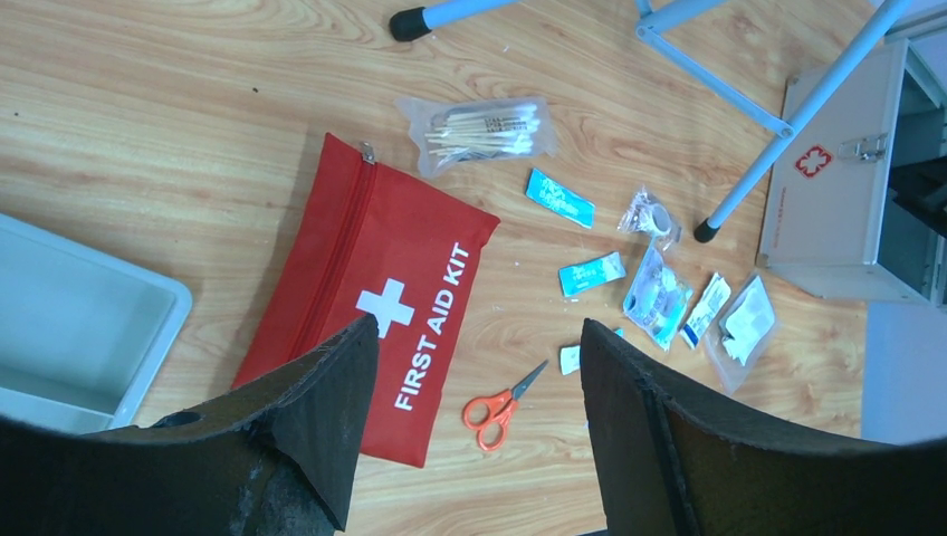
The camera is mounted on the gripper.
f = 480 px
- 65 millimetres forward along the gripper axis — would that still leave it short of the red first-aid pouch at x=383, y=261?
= yes
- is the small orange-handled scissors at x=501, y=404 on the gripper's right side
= yes
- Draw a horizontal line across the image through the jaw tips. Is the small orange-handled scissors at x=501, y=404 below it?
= yes
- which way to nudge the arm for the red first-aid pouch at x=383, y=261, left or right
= left
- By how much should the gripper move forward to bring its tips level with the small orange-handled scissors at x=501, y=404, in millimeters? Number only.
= 82
